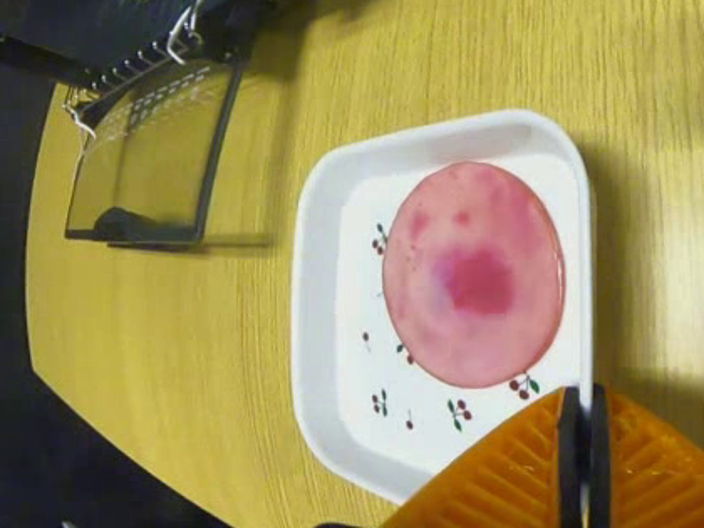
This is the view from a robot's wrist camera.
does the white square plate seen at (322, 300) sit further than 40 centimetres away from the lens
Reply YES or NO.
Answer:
NO
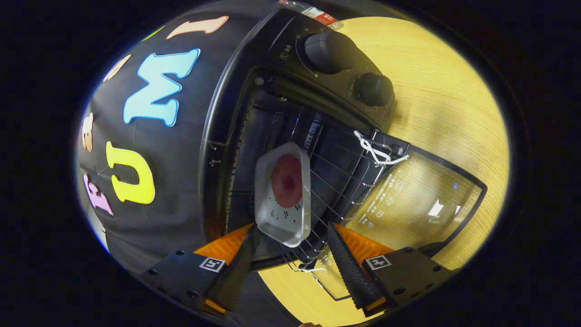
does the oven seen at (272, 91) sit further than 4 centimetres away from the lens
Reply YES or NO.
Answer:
YES
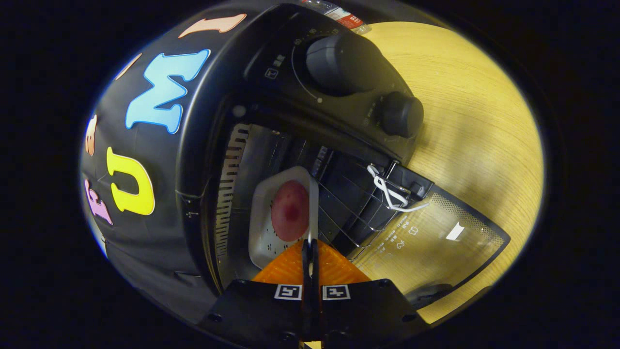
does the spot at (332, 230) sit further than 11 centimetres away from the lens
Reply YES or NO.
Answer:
YES
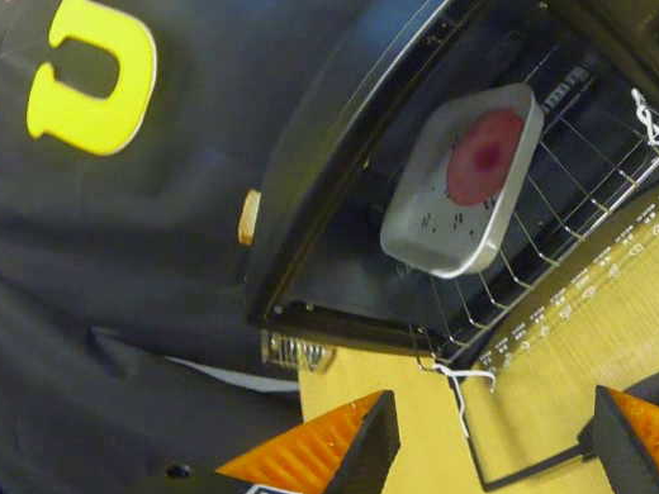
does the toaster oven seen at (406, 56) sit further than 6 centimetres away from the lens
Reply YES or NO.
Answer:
YES
